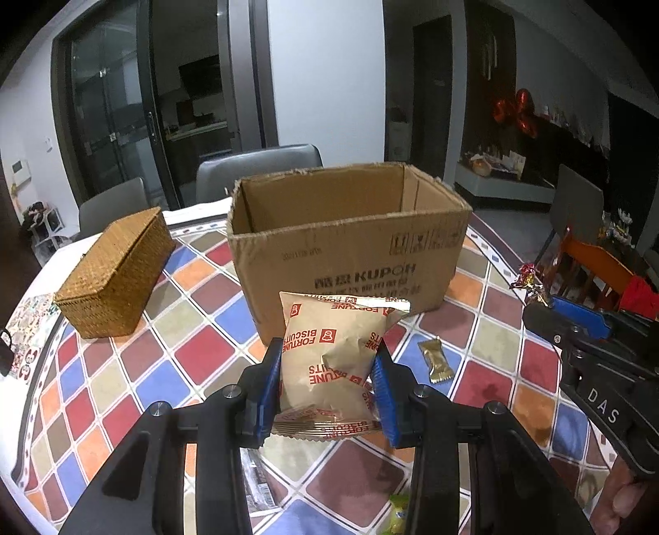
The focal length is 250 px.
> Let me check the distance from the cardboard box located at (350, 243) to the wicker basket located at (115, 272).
325 mm
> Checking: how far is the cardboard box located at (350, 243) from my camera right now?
207 mm
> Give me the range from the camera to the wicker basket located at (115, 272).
268 mm
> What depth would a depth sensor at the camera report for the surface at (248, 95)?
1088 mm
